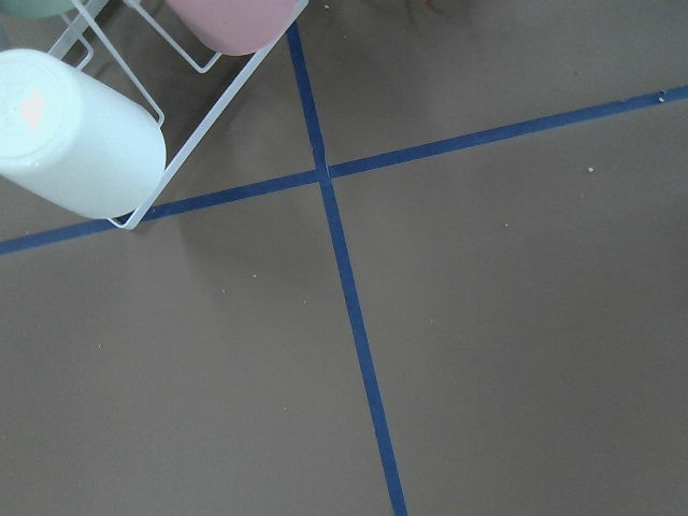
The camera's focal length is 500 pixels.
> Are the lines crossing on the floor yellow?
No, they are blue.
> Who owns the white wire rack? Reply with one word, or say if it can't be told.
Unknown
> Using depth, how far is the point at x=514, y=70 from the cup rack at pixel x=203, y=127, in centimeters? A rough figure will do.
24
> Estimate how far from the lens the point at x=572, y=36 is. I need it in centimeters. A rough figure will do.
39
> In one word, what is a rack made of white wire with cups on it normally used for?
Drying
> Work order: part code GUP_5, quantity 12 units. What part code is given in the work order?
The part code is GUP_5.
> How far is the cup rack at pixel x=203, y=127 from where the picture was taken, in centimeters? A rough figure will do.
38
